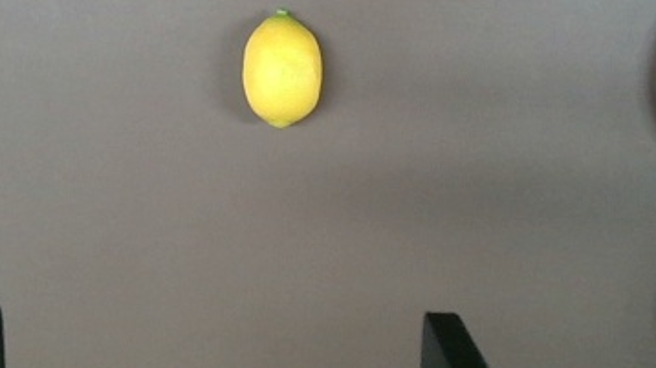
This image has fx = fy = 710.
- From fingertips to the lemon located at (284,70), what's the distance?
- Roughly 38.6 centimetres.
